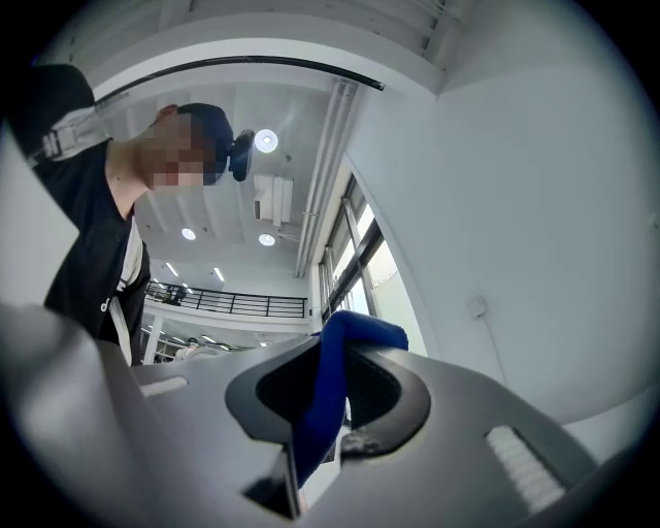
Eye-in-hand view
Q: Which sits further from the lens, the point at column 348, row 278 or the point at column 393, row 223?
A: The point at column 348, row 278.
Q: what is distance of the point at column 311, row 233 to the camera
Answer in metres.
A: 4.6m.
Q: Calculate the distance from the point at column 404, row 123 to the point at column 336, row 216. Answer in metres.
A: 2.9m.
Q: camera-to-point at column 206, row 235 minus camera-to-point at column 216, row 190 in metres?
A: 1.1m.
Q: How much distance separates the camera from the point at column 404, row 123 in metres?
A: 1.0m.
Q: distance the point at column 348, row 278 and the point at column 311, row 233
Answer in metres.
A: 2.4m.
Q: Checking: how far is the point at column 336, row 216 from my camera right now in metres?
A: 3.9m.
